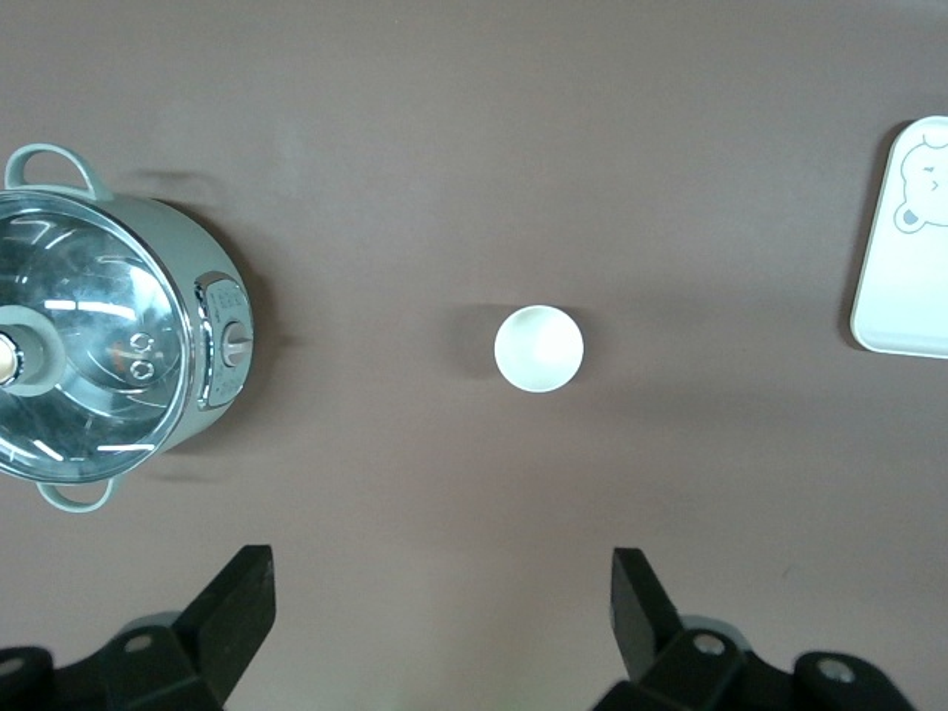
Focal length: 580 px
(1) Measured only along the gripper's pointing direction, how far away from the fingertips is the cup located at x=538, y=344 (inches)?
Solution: 14
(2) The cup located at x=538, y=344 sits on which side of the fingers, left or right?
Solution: right
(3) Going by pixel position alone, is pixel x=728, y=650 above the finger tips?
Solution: no
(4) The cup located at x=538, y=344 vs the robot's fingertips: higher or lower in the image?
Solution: higher
